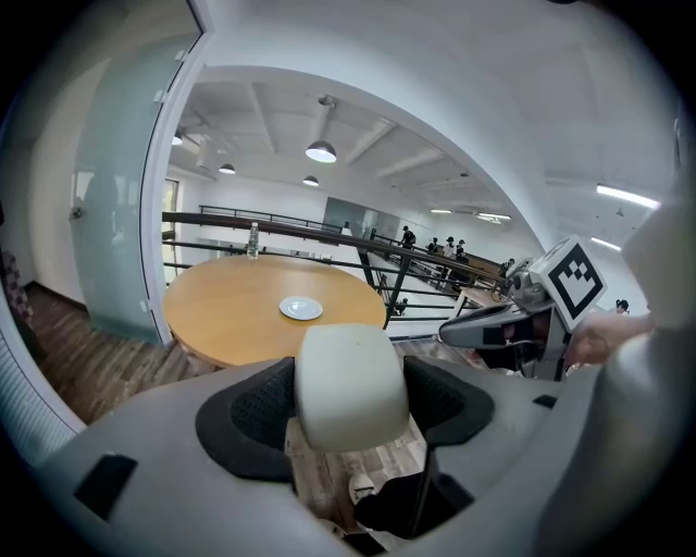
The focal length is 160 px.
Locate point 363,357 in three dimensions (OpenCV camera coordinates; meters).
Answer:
(0.007, 0.037, 0.071)

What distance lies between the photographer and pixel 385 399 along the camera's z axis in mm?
61

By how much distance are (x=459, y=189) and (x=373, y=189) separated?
11.290 ft

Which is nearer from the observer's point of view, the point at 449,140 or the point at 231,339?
the point at 231,339

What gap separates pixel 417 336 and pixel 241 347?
74.78 inches

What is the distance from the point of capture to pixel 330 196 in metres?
6.230

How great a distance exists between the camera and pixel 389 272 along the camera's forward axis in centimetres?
152.2

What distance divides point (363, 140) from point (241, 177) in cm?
461.5

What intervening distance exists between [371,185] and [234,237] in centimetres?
589.5

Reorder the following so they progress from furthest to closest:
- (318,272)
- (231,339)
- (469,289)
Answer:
(469,289)
(318,272)
(231,339)

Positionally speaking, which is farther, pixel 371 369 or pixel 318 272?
pixel 318 272

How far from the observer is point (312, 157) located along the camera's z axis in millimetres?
2459

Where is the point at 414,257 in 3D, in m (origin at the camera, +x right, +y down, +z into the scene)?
(0.637, -0.186, 1.492)

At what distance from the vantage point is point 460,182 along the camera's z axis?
420.6cm

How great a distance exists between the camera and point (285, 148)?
4.726m

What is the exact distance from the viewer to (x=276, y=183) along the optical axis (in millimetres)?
5534

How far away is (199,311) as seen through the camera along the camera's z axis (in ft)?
1.287

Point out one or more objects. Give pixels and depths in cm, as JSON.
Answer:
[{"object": "block", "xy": [351, 384], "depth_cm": 6.2}]
